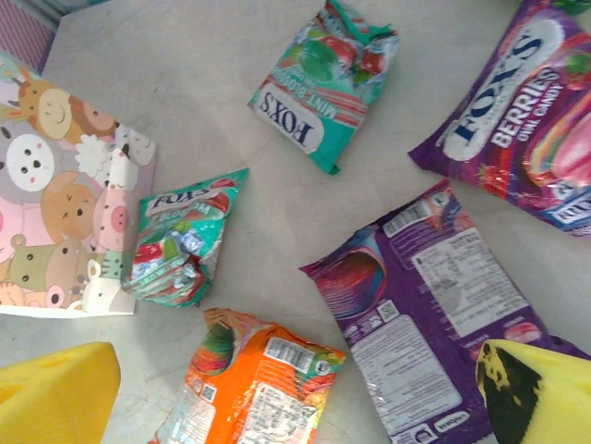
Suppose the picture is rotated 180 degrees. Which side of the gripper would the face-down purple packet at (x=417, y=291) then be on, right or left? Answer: left
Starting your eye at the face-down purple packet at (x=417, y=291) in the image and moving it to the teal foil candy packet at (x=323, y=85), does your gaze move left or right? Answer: left
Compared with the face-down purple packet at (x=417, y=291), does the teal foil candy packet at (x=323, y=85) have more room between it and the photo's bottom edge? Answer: yes
